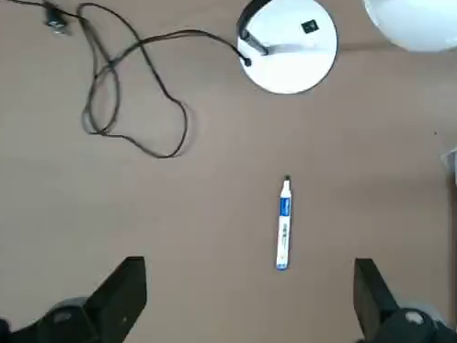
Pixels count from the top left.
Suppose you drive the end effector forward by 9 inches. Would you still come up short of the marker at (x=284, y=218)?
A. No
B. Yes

B

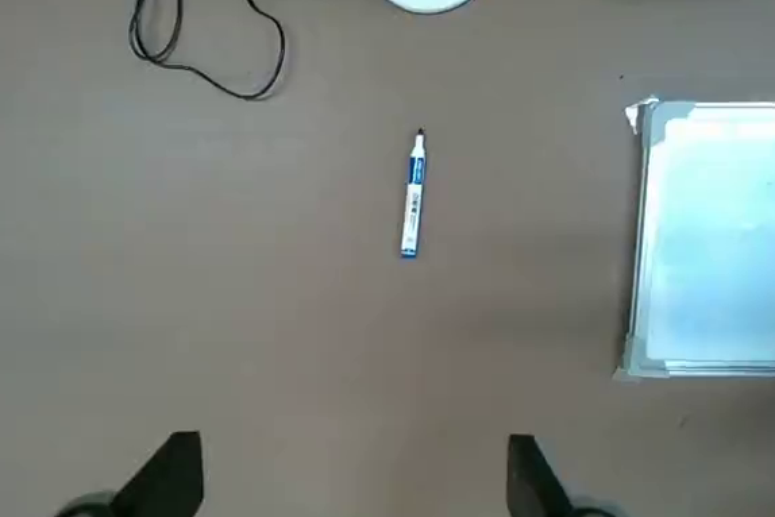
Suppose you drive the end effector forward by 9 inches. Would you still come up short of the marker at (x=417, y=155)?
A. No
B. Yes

B

